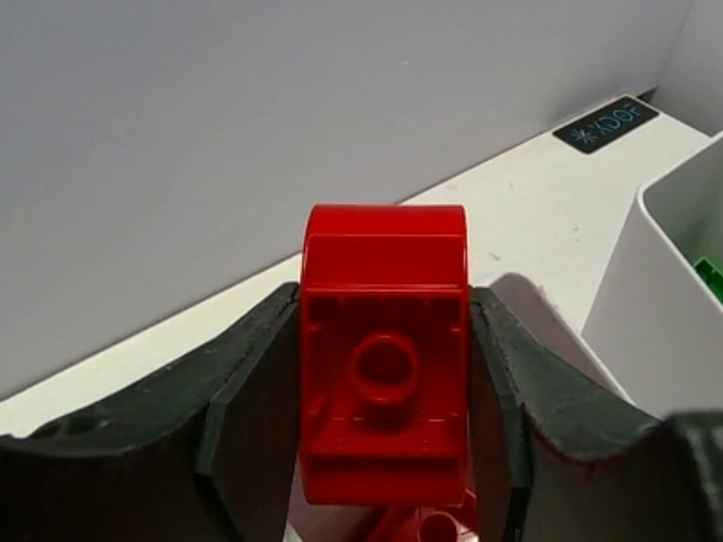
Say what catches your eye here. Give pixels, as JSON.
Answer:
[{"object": "dark green brick", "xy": [720, 285]}]

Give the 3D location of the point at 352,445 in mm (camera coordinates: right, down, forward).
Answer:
(-1, 34, 140)

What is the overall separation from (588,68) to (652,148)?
7.7 cm

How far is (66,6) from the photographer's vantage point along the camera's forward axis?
0.23 meters

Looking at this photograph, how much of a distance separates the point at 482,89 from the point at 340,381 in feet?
1.04

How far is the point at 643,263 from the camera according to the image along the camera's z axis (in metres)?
0.23

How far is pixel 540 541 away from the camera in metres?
0.07

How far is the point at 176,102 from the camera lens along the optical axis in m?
0.28

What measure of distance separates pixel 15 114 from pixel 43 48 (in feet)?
0.08

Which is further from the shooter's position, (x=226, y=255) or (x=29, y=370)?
(x=226, y=255)

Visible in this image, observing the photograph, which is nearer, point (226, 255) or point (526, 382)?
point (526, 382)

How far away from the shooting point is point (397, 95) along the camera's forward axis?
1.211ft

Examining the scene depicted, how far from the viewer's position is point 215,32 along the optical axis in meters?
0.27

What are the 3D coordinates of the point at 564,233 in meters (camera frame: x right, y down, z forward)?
(0.125, -0.023, 0.422)

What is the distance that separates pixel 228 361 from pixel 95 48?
0.603 feet

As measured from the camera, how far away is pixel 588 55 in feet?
1.60

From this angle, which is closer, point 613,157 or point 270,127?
point 270,127

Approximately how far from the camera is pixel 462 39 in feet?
1.24
